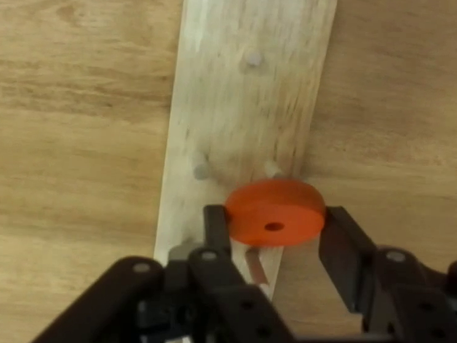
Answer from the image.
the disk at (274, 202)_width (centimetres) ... 3.4
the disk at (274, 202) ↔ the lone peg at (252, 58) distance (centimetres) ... 5.9
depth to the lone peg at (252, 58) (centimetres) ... 17.5
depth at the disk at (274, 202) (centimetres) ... 15.5
